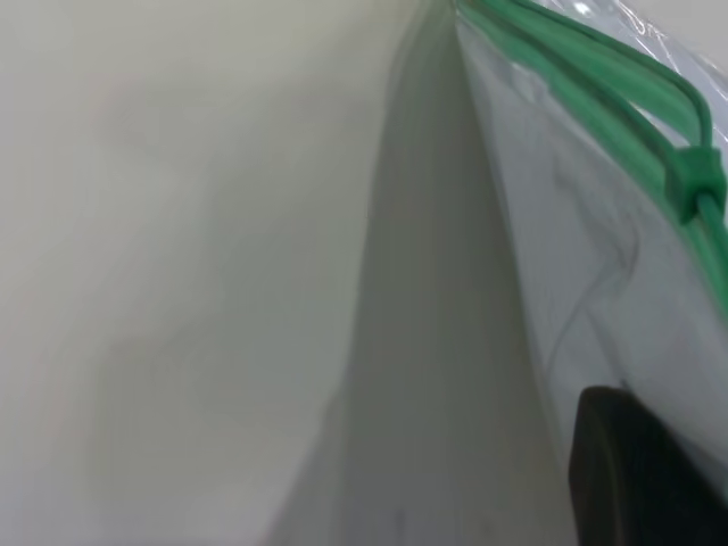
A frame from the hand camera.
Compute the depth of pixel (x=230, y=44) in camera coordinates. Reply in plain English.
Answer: Pixel (x=230, y=44) is at a depth of 26.3 cm.
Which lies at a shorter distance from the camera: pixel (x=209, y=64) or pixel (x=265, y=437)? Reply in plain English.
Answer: Weighing pixel (x=209, y=64) against pixel (x=265, y=437) for camera distance, the nearer is pixel (x=265, y=437).
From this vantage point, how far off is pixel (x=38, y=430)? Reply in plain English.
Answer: Pixel (x=38, y=430) appears at a camera distance of 19.4 cm.
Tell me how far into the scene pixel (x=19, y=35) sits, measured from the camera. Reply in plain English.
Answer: The distance between the lens and pixel (x=19, y=35) is 23.8 cm.
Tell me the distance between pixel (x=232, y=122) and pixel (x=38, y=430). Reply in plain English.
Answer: Straight-line distance, pixel (x=232, y=122) to pixel (x=38, y=430): 12.0 cm.
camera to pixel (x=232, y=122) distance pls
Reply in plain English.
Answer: As far as I can tell, pixel (x=232, y=122) is 24.8 cm from the camera.
